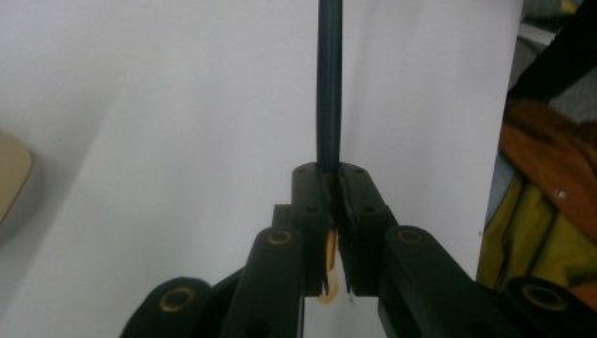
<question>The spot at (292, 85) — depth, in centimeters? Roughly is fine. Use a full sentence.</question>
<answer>The distance from the camera to the spot at (292, 85) is 24 centimeters.</answer>
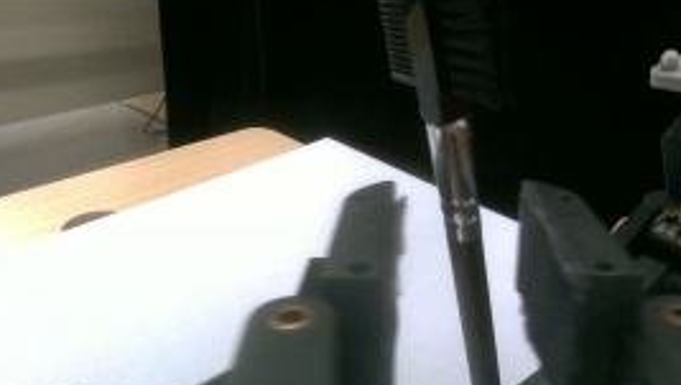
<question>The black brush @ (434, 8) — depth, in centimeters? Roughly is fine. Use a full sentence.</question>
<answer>The distance from the camera to the black brush @ (434, 8) is 7 centimeters.</answer>
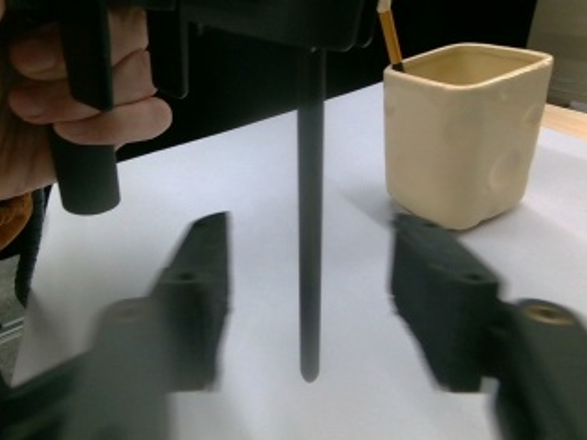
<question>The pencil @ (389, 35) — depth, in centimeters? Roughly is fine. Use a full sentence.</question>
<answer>The distance from the camera to the pencil @ (389, 35) is 27 centimeters.</answer>
